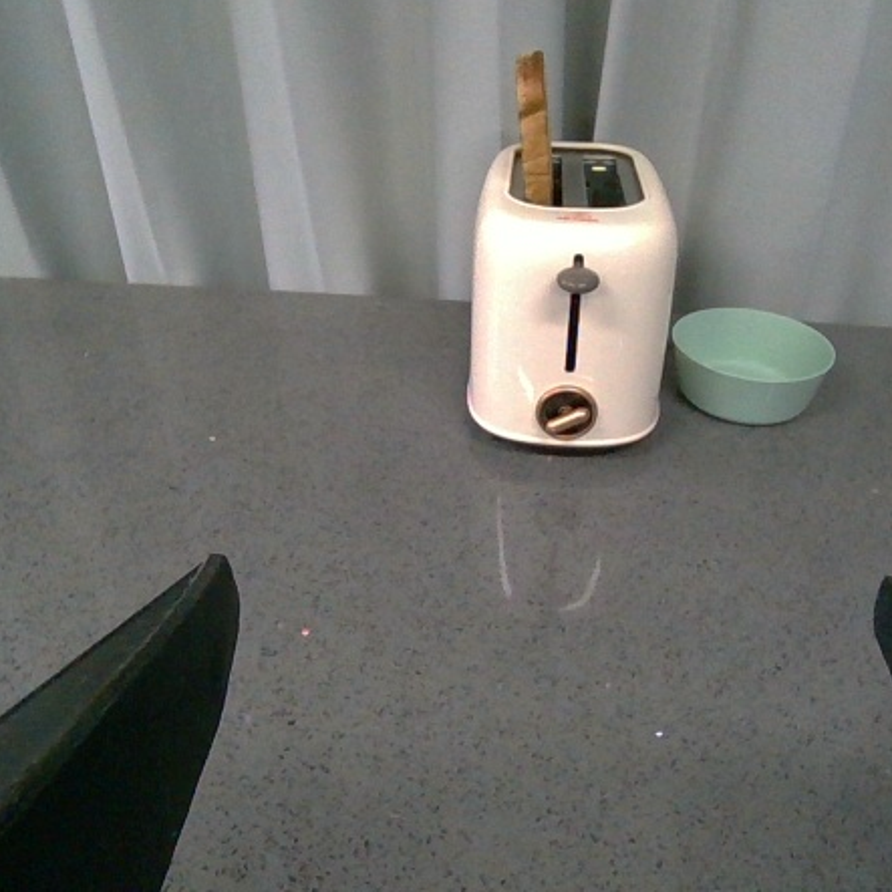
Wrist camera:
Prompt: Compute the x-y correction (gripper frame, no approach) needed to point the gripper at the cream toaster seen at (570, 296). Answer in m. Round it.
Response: Right 0.05 meters / down 0.11 meters.

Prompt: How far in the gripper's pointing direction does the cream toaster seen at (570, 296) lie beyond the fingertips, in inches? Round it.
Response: 15 inches.

